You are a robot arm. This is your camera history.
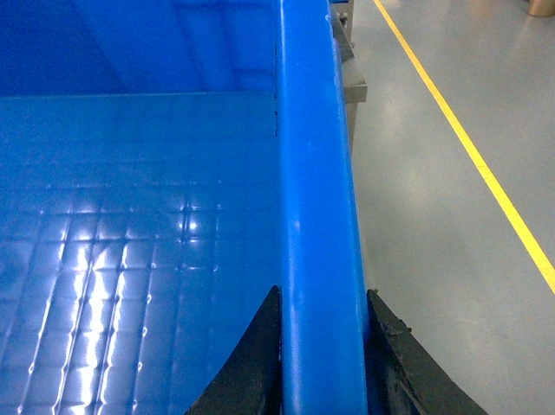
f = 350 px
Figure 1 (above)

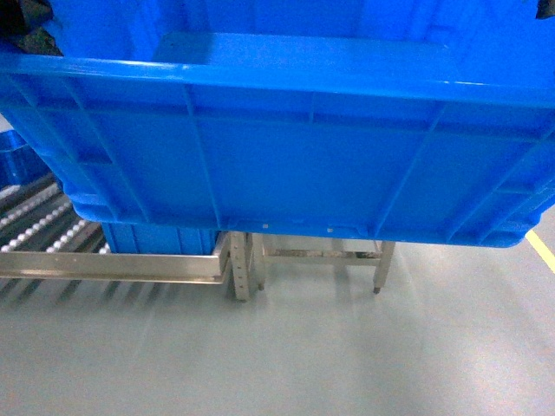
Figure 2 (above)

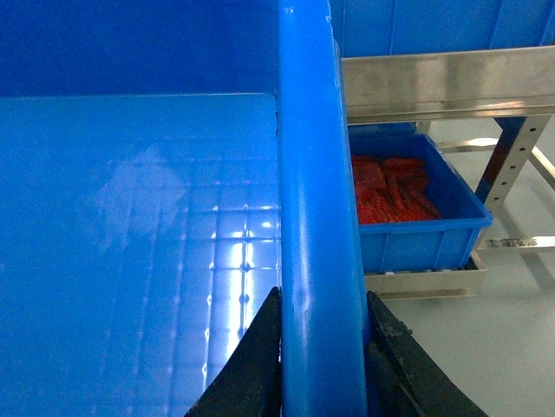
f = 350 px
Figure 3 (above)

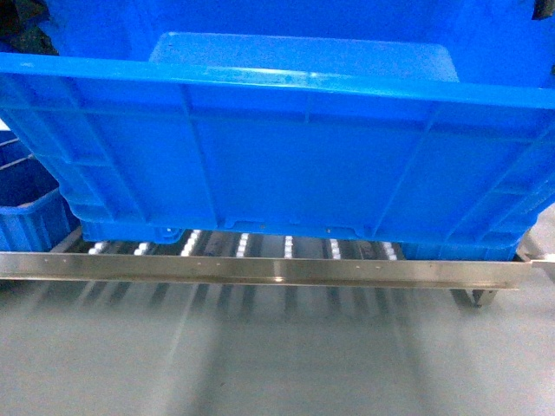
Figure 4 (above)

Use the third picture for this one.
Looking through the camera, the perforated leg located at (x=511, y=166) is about 791 millimeters away.
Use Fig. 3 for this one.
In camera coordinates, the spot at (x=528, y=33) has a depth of 465 millimeters.
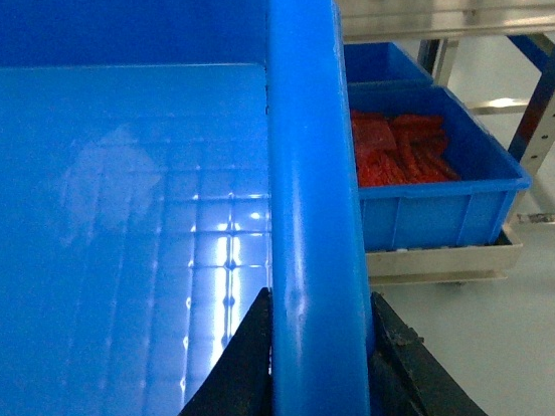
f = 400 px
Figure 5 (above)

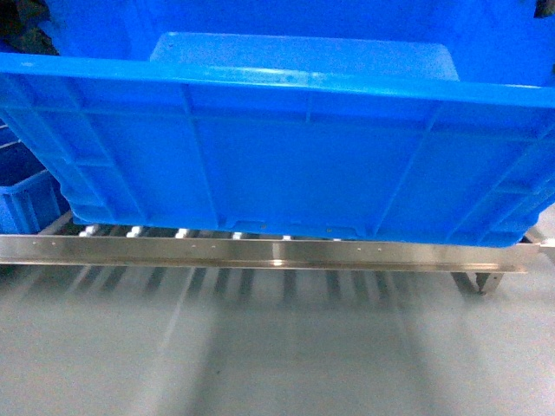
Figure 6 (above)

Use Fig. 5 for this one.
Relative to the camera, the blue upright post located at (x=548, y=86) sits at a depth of 715 millimeters.
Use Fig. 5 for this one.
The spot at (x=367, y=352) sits 81 millimeters from the camera.
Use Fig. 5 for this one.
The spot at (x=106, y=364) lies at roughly 213 millimeters from the camera.
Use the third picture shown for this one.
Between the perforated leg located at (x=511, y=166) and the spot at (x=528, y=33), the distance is 403 millimeters.
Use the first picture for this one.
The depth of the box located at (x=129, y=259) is 234 millimeters.
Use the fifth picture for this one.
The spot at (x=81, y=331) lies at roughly 220 millimeters from the camera.
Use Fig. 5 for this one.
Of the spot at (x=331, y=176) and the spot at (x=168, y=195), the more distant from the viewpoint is the spot at (x=168, y=195).
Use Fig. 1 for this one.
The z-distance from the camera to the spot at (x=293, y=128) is 84 millimeters.
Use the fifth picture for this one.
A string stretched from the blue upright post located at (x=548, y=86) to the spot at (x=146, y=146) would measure 751 millimeters.
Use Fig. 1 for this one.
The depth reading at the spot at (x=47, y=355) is 216 millimeters.
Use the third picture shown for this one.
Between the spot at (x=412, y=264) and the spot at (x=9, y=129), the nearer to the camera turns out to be the spot at (x=9, y=129).
